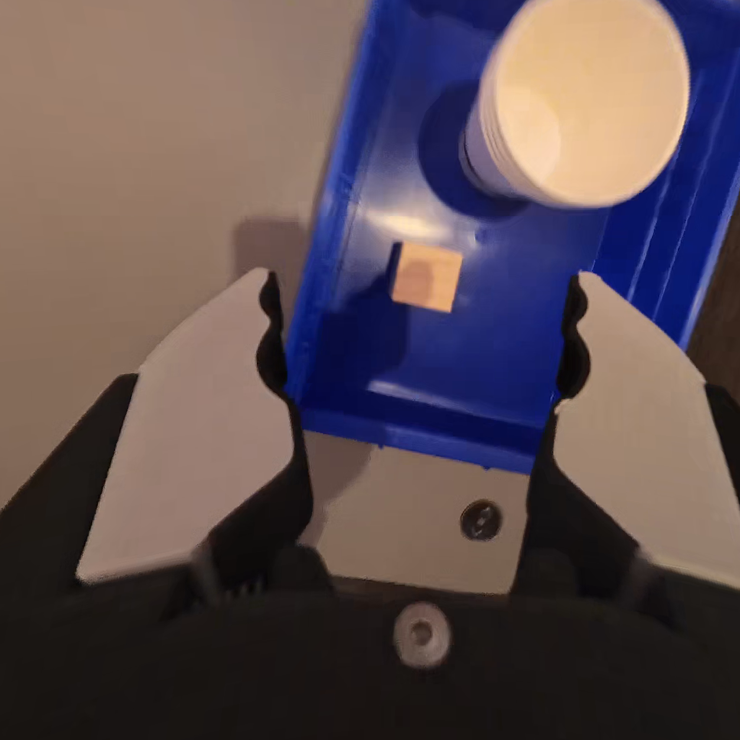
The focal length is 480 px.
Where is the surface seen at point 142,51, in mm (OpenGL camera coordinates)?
(-140, 202, -290)

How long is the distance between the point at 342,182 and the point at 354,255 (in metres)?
0.093

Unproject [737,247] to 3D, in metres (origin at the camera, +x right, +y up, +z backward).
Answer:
(0.930, 0.315, -1.065)

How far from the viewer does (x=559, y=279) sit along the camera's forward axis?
338 millimetres

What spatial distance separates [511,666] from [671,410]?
0.052 m

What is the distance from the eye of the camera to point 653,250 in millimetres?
278

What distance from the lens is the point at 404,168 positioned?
0.312 metres

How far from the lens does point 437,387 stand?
0.360m

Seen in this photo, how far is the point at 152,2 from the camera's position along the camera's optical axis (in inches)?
11.08

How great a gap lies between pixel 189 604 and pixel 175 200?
1.003ft

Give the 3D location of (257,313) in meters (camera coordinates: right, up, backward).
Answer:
(-0.024, 0.014, -0.107)

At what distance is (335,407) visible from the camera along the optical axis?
320 mm

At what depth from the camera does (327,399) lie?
329mm

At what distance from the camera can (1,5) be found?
0.281m

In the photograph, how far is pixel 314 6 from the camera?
0.929ft
